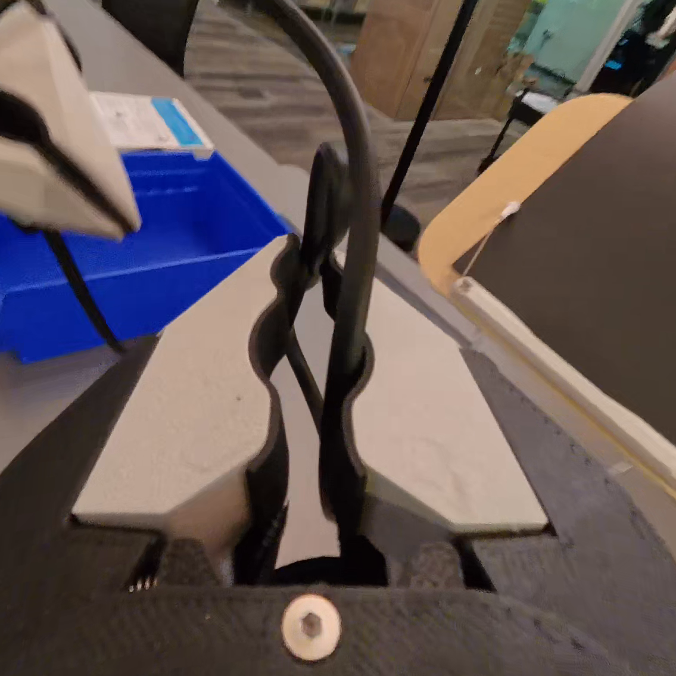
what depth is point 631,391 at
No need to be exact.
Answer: The depth is 35 cm.
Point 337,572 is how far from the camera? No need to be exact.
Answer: Point 337,572 sits about 38 cm away.
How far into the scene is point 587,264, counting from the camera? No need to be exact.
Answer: Approximately 39 cm.
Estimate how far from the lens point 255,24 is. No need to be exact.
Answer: That's 431 cm.
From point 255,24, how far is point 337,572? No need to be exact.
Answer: The distance is about 513 cm.
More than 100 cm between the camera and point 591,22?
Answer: Yes.
